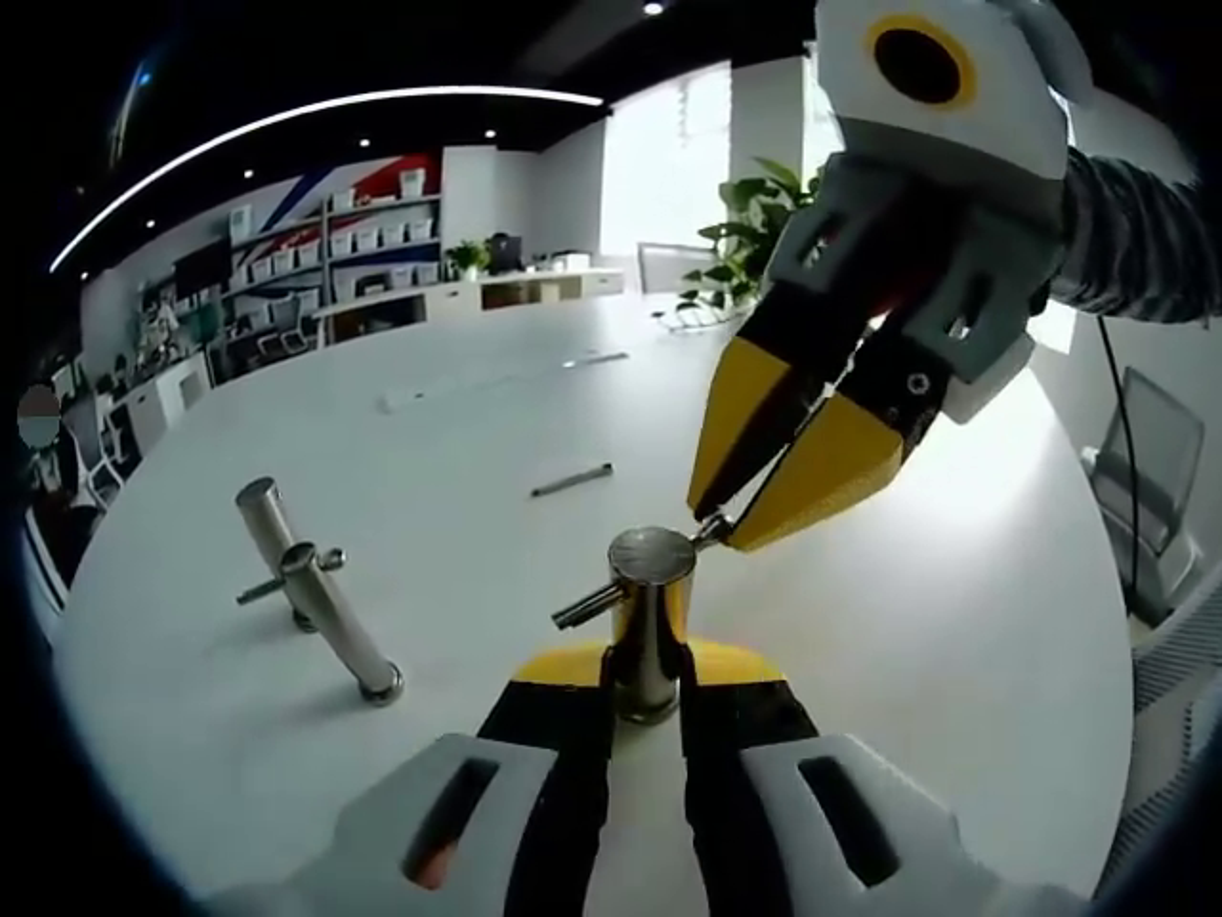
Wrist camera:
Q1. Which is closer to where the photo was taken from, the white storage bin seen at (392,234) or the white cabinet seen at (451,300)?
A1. the white cabinet

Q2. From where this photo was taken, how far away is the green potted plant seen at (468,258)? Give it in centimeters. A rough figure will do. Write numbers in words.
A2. two hundred seventy-one centimetres

